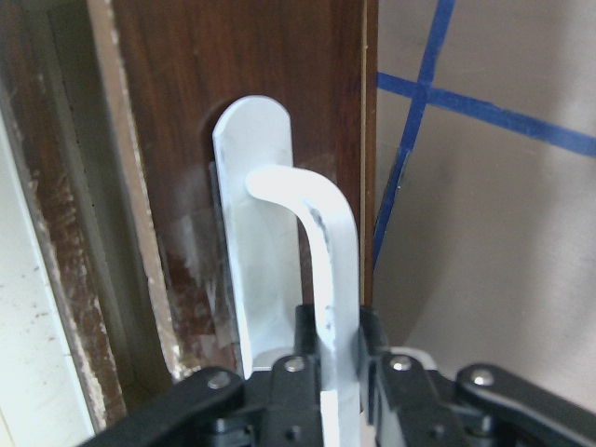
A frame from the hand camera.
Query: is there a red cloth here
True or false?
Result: False
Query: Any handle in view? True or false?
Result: True
